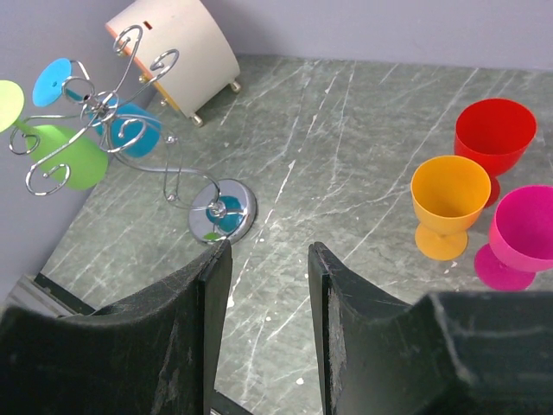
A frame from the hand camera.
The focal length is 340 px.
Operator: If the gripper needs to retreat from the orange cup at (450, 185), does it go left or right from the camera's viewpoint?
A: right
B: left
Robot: B: left
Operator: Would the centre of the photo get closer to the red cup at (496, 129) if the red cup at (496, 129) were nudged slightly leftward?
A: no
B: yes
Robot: B: yes
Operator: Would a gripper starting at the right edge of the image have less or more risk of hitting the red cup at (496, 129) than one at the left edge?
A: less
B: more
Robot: B: more
